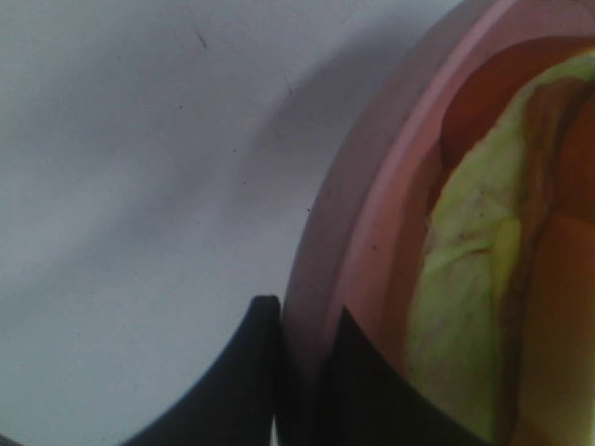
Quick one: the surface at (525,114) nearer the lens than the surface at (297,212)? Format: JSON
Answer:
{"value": true}
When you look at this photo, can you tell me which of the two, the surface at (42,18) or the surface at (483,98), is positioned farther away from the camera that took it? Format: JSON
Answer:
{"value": "surface at (42,18)"}
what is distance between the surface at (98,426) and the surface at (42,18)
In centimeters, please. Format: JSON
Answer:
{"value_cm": 16.9}
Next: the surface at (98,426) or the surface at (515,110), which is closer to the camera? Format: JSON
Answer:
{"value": "surface at (515,110)"}
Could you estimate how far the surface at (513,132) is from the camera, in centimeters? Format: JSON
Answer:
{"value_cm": 11.6}
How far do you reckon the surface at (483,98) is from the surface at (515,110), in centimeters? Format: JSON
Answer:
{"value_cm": 0.8}
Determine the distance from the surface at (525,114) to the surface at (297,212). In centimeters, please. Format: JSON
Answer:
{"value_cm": 14.0}
